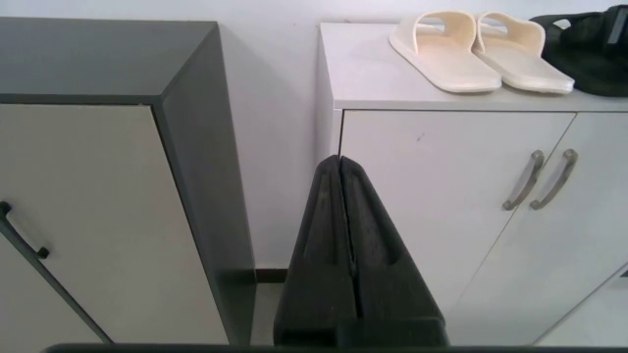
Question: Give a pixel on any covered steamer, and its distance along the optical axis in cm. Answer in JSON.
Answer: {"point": null, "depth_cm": null}

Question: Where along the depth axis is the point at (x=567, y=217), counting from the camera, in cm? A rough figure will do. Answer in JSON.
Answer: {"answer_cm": 42}

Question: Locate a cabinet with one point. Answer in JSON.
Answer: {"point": [431, 156]}

